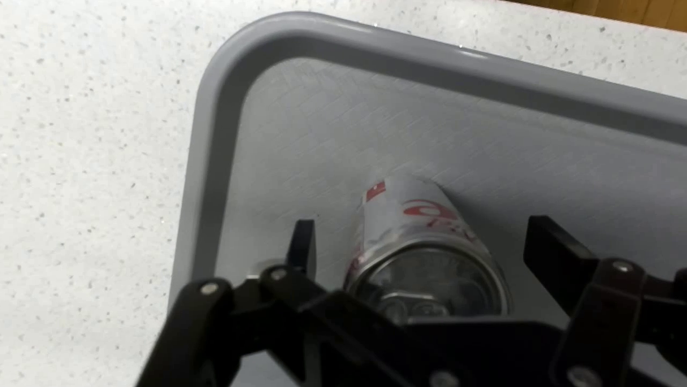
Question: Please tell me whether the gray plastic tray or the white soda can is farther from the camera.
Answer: the gray plastic tray

